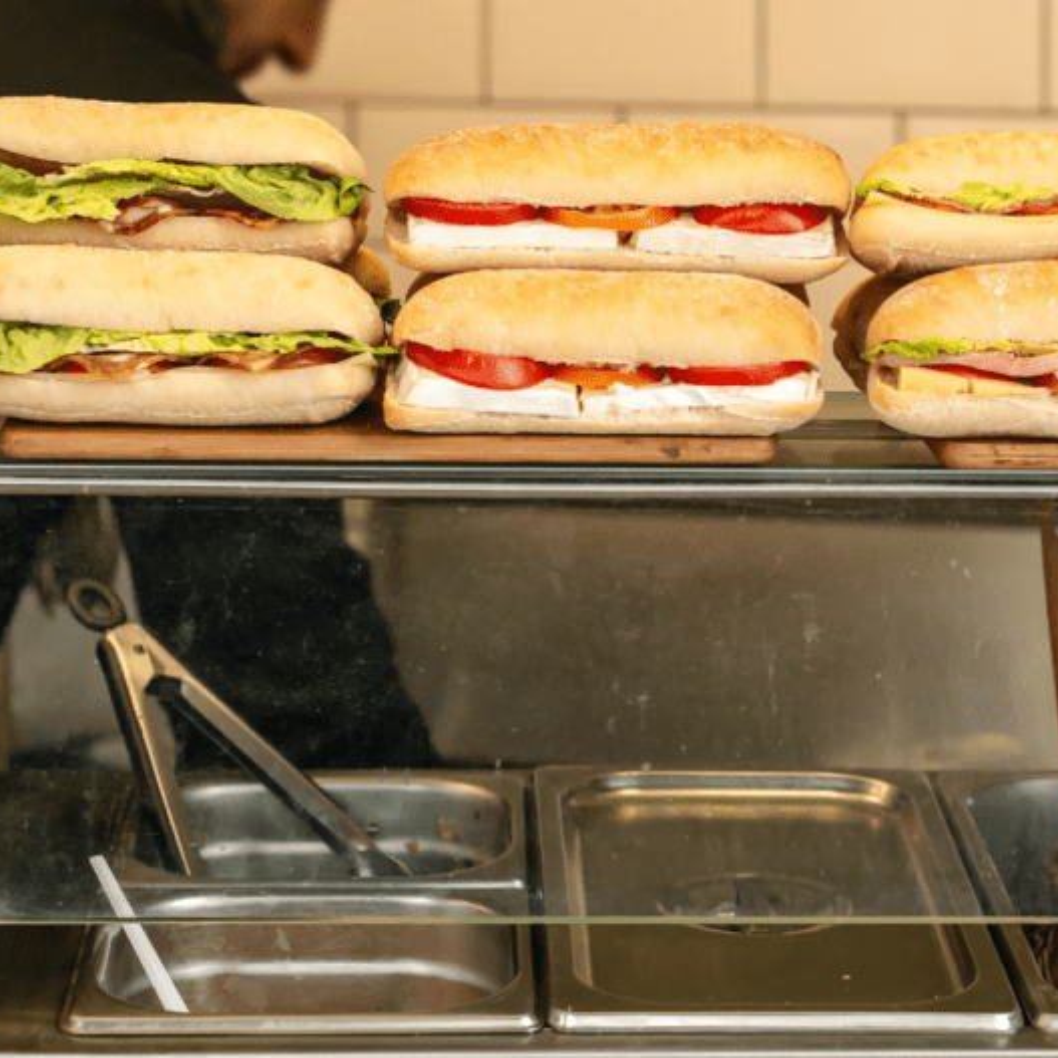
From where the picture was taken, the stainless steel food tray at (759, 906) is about 34.7 inches away.
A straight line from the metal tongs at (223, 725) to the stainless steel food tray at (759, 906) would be 9.0 inches long.
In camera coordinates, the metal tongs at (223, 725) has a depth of 35.1 inches.
